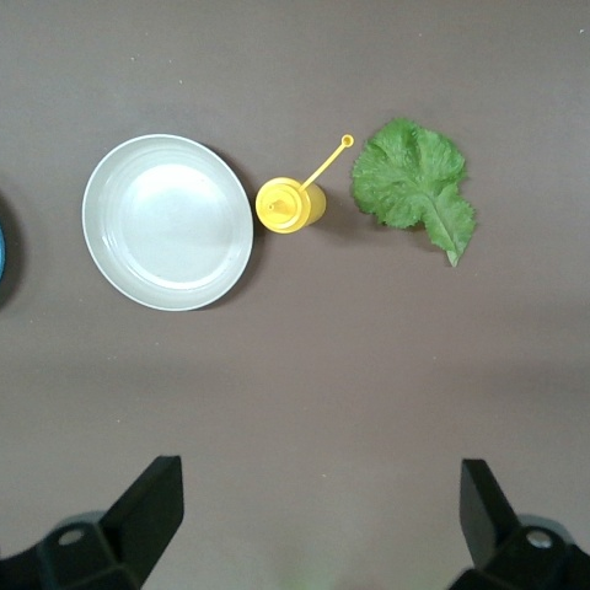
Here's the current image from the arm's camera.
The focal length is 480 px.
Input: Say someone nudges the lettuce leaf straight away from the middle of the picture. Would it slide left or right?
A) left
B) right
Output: B)
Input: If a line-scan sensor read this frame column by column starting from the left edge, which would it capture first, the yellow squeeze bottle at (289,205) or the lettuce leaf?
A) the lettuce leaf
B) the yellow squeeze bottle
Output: B)
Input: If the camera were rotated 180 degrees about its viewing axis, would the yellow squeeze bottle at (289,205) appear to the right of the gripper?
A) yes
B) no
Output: A)
